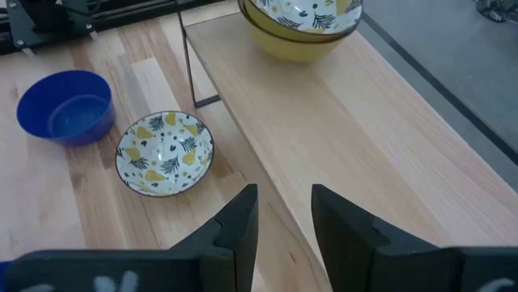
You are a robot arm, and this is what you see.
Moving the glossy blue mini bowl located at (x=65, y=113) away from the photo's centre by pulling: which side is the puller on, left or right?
Left.
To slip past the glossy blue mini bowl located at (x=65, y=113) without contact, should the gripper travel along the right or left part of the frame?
Right.
